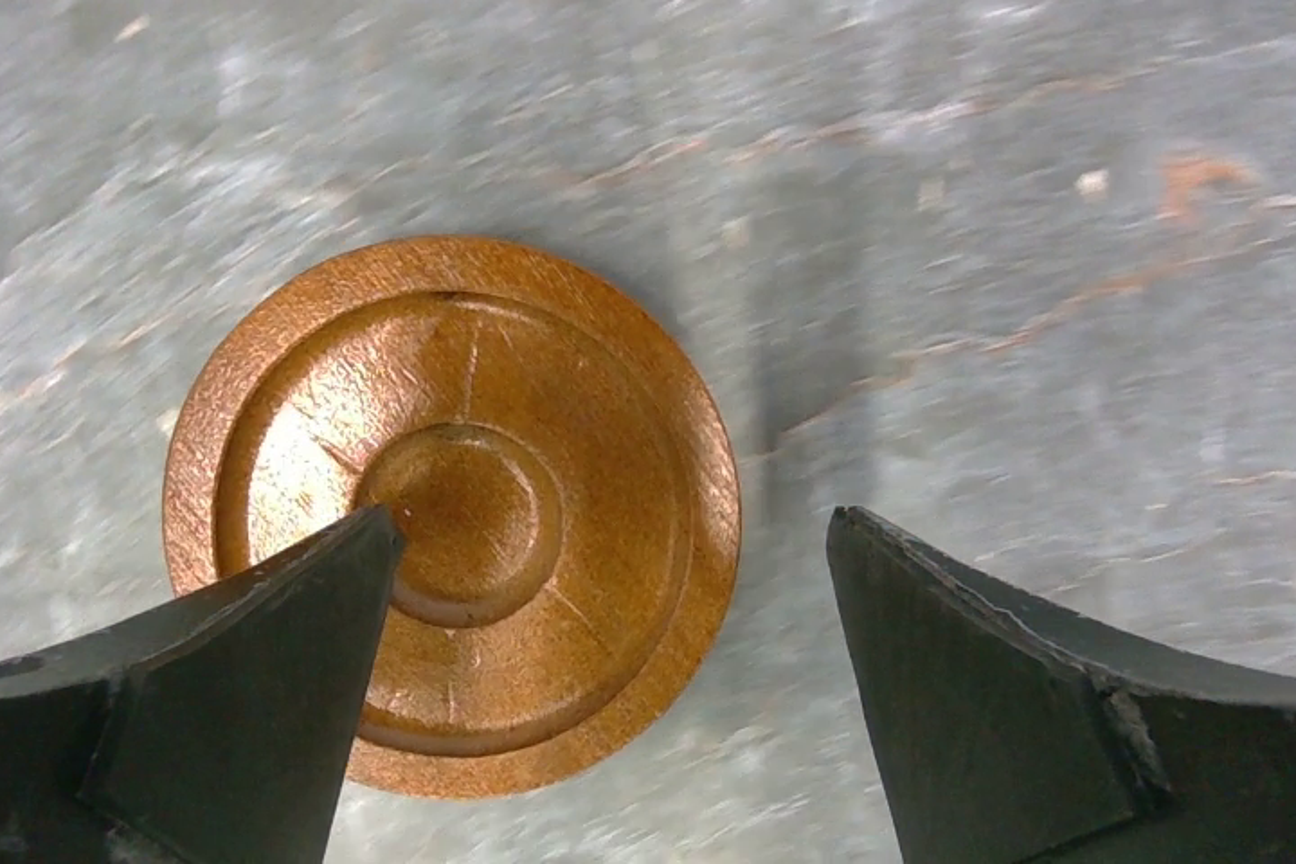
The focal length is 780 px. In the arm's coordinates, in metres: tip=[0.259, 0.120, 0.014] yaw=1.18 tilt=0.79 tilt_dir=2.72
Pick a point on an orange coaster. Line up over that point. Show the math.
Orange coaster: pixel (447, 382)
Where the gripper would land: (606, 519)
Gap right in the picture ≈ -0.030 m
Gap up in the picture ≈ 0.026 m
Picture right, in the arm's axes = (cos(yaw), sin(yaw)) = (cos(1.18), sin(1.18)) = (0.381, 0.925)
Picture up, in the arm's axes = (-sin(yaw), cos(yaw)) = (-0.925, 0.381)
Move = gap right * picture right + gap up * picture up = -0.030 * (0.381, 0.925) + 0.026 * (-0.925, 0.381) = (-0.035, -0.018) m
New position = tip + move = (0.259, 0.120) + (-0.035, -0.018) = (0.224, 0.102) m
Length of the move = sqrt((-0.035)^2 + (-0.018)^2) = 0.039 m
Lined up already (within 0.02 m)? 0.039 >= 0.02, so no
